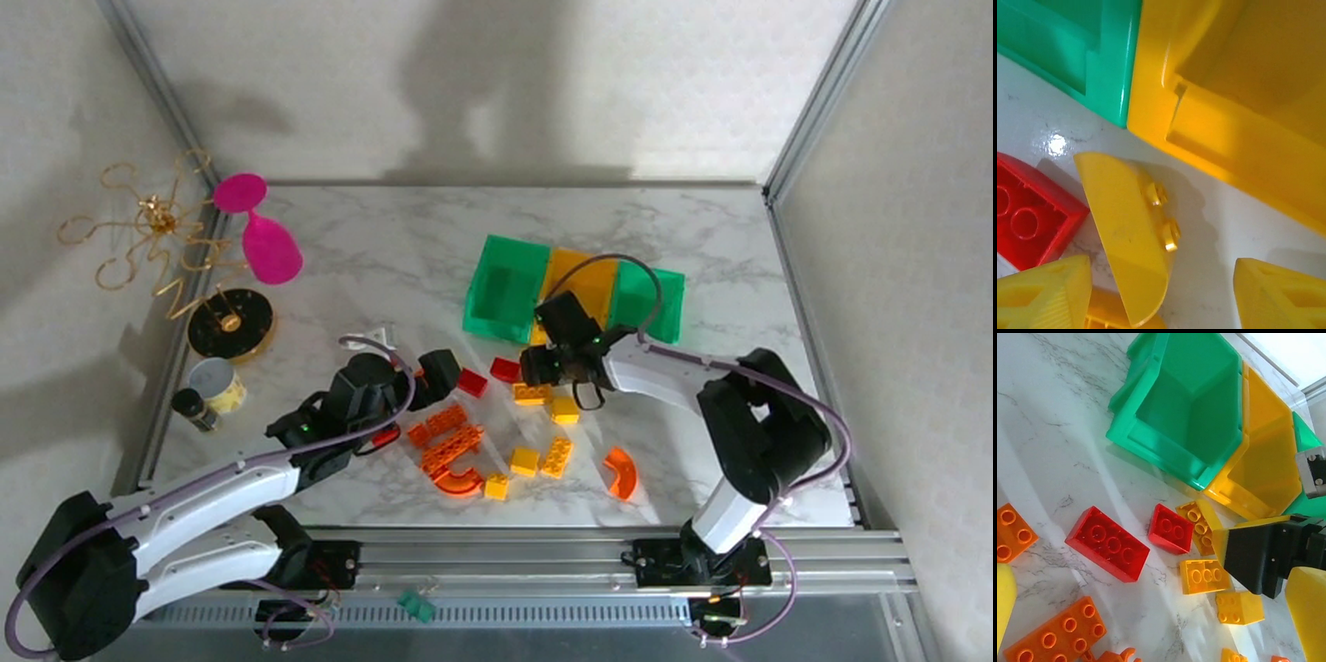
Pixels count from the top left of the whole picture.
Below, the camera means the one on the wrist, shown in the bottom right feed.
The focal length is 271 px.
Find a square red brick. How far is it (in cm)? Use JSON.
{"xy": [1171, 529], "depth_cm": 25.5}
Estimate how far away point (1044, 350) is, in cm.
25.3
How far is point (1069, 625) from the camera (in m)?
0.186
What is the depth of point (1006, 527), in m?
0.173
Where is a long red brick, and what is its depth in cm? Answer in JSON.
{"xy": [1107, 543], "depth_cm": 21.2}
